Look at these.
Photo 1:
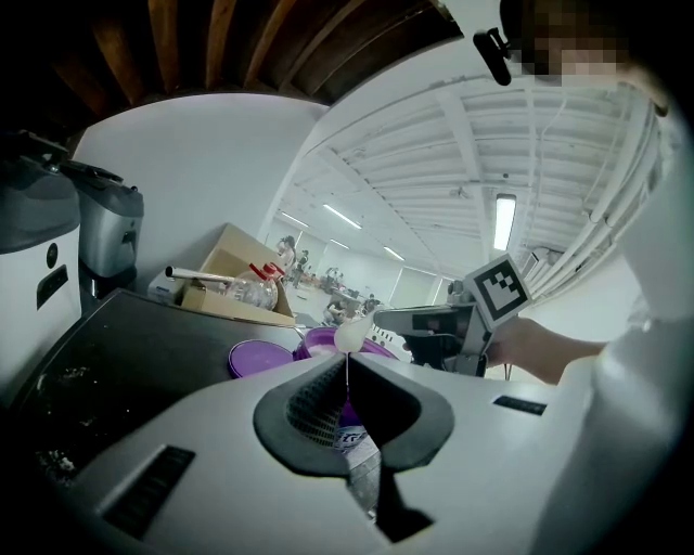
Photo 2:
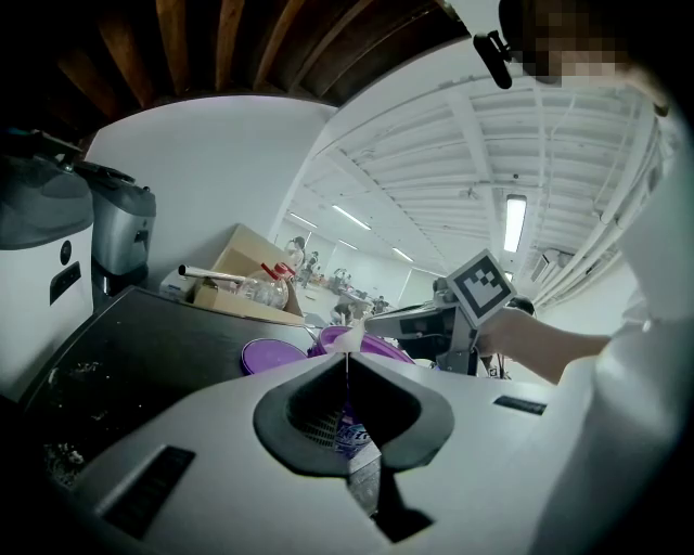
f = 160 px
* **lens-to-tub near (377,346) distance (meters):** 0.29
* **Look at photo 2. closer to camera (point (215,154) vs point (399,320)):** point (399,320)
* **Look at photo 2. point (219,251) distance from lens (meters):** 1.08
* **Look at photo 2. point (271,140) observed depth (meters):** 1.02
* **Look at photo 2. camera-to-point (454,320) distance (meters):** 0.16
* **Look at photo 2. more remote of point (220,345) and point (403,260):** point (403,260)
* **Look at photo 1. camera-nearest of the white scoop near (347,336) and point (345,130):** white scoop near (347,336)
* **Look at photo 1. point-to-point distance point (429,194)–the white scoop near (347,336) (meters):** 2.62
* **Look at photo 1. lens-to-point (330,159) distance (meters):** 1.99
